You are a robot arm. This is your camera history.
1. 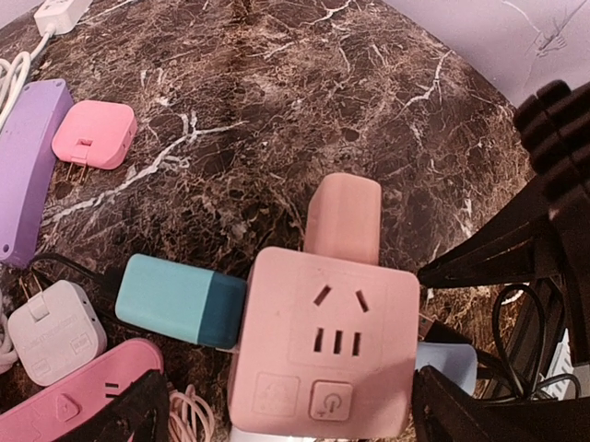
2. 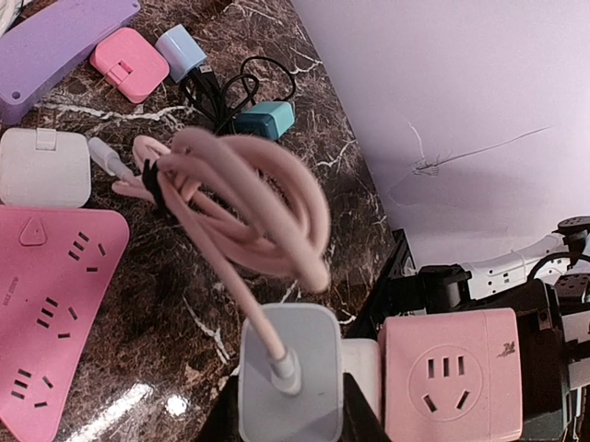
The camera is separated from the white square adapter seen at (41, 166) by 0.153m.
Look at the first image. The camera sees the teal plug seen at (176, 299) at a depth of 0.101m.
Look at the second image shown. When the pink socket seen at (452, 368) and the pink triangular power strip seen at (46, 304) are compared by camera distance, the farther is the pink triangular power strip.
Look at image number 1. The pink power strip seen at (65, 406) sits 0.121m from the camera.
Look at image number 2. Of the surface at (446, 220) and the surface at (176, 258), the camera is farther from the surface at (446, 220).
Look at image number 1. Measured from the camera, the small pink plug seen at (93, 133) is 0.209m away.
